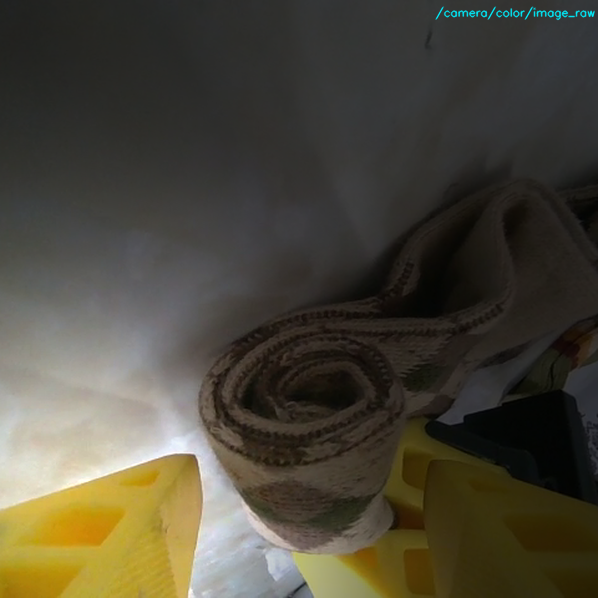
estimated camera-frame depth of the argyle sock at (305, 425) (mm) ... 79
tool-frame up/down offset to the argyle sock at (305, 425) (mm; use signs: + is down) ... -19
